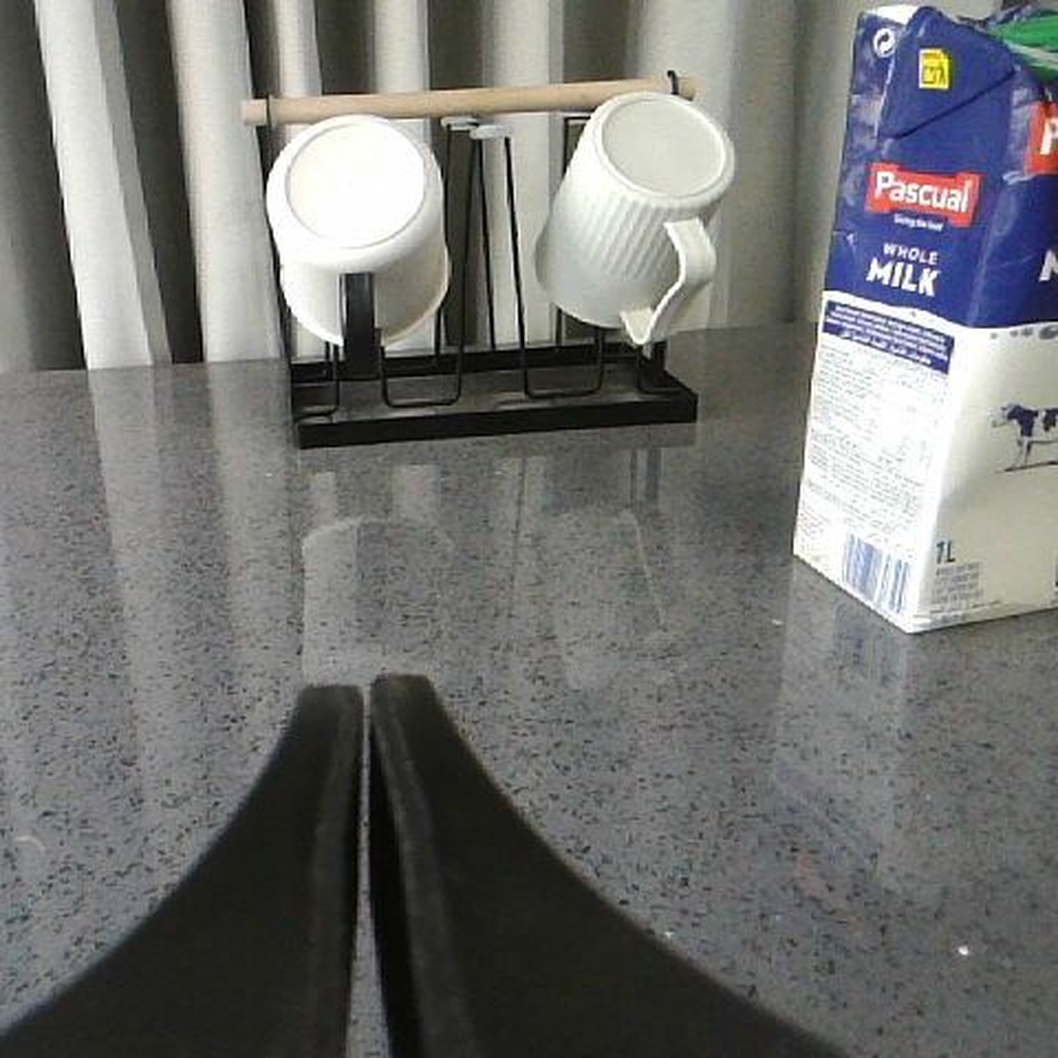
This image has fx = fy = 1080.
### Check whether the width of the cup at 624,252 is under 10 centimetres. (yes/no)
Yes

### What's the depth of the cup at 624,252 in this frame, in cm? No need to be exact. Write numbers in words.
Fifty-four centimetres

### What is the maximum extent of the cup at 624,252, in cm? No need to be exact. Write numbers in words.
Twelve centimetres

